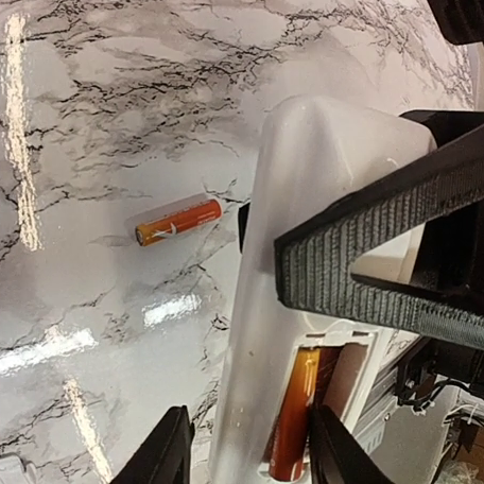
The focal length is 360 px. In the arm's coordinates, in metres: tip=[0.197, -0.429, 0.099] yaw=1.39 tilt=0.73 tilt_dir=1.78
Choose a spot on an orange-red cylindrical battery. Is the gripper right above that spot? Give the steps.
Orange-red cylindrical battery: pixel (294, 410)
Spot straight below the gripper: (249, 422)
Gap right in the picture: about 0.008 m
Gap up in the picture: about 0.006 m
Picture right, in the arm's axes = (cos(yaw), sin(yaw)) = (cos(1.39), sin(1.39)) = (0.180, 0.984)
Picture up, in the arm's axes = (-sin(yaw), cos(yaw)) = (-0.984, 0.180)
Move = gap right * picture right + gap up * picture up = 0.008 * (0.180, 0.984) + 0.006 * (-0.984, 0.180) = (-0.004, 0.009) m
Target = tip + move = (0.197, -0.429) + (-0.004, 0.009) = (0.193, -0.420) m
Length of the move = sqrt((-0.004)^2 + 0.009^2) = 0.010 m
Lined up (within 0.02 m)? 0.010 < 0.02, so yes
